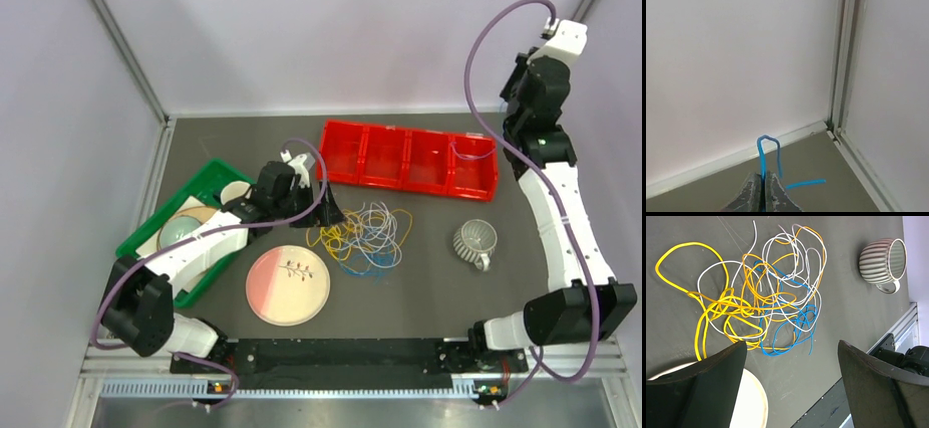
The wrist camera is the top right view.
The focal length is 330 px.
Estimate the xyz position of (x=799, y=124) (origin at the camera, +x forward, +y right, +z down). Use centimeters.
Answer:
(69.3, 2.5, 4.0)

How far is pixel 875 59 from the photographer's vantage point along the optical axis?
0.532 meters

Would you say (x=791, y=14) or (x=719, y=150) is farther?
(x=719, y=150)

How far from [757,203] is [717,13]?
39.2 centimetres

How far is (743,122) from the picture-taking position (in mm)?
616

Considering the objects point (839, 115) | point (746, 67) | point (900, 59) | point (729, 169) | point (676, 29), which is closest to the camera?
point (676, 29)

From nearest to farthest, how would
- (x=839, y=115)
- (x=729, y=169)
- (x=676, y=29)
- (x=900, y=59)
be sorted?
(x=676, y=29) < (x=900, y=59) < (x=729, y=169) < (x=839, y=115)

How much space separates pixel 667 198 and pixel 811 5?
42.0cm

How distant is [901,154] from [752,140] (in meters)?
0.284

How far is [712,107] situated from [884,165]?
0.326 m

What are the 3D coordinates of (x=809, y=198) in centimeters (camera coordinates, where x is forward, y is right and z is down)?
(58.3, 4.0, 16.5)

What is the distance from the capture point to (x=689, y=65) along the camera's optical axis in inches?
19.11

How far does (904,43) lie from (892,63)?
0.144ft

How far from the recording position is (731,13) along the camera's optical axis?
46.1cm

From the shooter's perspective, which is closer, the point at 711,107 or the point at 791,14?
the point at 791,14

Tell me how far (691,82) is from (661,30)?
9.7cm

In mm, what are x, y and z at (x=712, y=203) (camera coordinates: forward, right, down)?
(579, -135, 177)

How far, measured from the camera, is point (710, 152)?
2.072 ft

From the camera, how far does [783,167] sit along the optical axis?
0.629 metres

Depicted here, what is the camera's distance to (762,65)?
0.545 m

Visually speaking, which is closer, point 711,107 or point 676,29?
point 676,29

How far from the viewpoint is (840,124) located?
2.323ft

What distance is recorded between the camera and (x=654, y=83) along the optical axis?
0.479m
